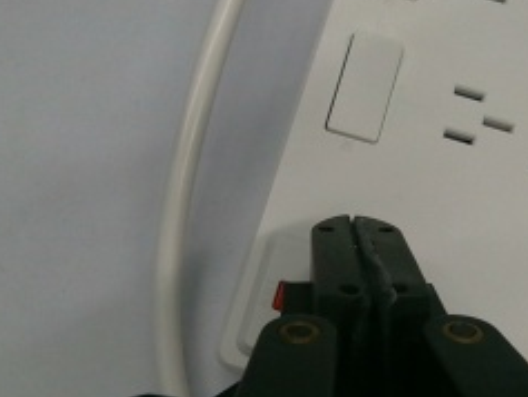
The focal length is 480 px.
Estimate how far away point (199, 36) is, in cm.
15.3
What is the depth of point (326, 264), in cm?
8.6
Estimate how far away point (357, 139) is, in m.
0.121
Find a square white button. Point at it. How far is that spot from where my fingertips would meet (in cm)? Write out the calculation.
Where the fingertips would meet: at (362, 282), depth ≈ 11.2 cm
Square white button: at (364, 85), depth ≈ 12.4 cm
Ahead = object depth - fingertip depth = 12.4 - 11.2 = 1.2 cm
Right of the fingertips ≈ 0.2 cm
Down from the fingertips ≈ -5.0 cm
Total distance = √(ahead² + right² + down²) = √(1.2² + 0.2² + (-5.0)²) = 5.1 cm
